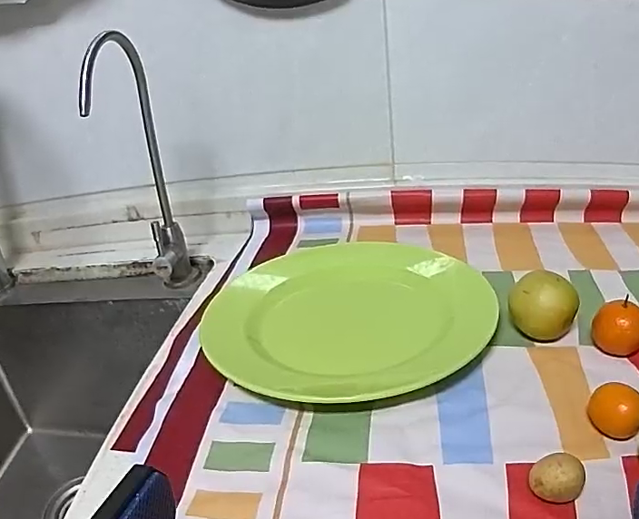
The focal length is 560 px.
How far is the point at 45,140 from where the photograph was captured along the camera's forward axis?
63.2 centimetres

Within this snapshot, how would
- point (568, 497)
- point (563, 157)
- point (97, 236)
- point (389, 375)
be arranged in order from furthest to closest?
point (97, 236), point (563, 157), point (389, 375), point (568, 497)

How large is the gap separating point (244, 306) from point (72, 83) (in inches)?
14.78

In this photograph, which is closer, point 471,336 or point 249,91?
point 471,336

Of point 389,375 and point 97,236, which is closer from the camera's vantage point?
point 389,375

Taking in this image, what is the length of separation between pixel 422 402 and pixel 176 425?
0.159 meters

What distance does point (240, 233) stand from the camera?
62.4cm

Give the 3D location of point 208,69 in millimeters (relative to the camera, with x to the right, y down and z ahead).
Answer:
(-123, -203, 568)

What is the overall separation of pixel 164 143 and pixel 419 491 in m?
0.484

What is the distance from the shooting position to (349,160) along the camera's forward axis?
59.0cm

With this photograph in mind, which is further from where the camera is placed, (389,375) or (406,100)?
(406,100)

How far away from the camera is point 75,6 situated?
55.1 cm

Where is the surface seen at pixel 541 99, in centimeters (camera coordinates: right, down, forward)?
(22.2, -16.9, 52.4)

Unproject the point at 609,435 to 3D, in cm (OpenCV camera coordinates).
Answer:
(16.3, 9.9, 27.4)

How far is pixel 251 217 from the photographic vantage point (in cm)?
61.3

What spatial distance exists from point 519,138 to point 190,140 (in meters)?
0.357

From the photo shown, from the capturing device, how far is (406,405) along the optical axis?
33.2cm

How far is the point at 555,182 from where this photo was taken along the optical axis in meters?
0.547

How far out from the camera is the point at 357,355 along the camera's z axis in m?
0.381

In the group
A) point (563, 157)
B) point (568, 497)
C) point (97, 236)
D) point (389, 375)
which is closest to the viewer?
point (568, 497)

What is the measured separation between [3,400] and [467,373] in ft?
1.964

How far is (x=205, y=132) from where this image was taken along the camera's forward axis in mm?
601

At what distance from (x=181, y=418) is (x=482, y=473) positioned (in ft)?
0.632
